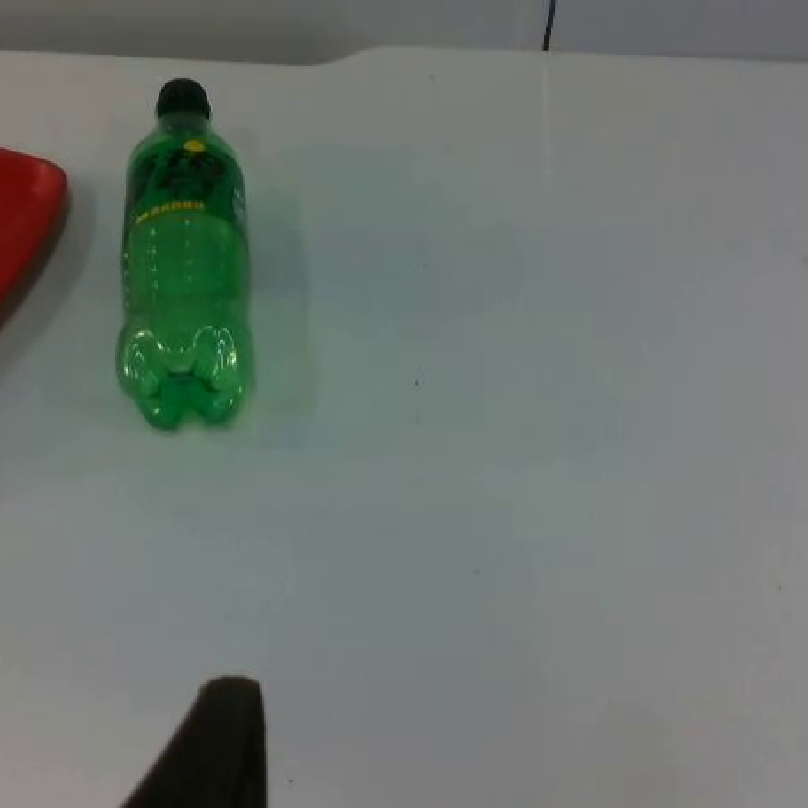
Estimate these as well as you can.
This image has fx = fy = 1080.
The bottle located at (x=185, y=337) is approximately 6 cm in width.
From where the picture was taken, the bottle located at (x=185, y=337) is about 48 cm away.
